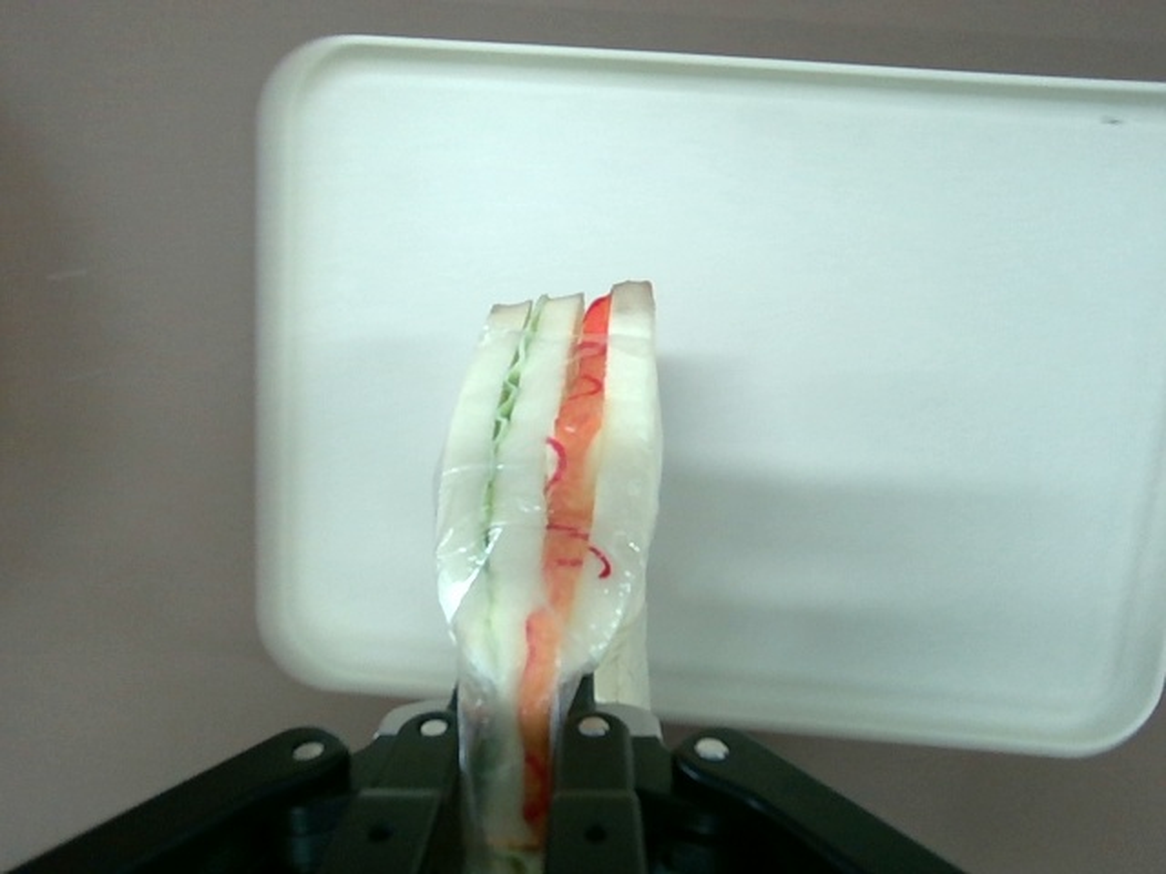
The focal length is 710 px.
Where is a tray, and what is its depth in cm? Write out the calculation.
Pixel: (911, 365)
Opposite edges: (691, 719), (731, 59)
Apparent span = √((731 - 691)² + (719 - 59)²) = 661 px
Actual span ≈ 27.3 cm
Distance = focal length · actual span / apparent span = 710 · 27.3 / 661 = 29.3 cm
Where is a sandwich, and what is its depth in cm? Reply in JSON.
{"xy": [552, 527], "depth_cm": 13.6}
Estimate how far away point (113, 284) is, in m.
0.299
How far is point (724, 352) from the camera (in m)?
0.288
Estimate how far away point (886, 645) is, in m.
0.301
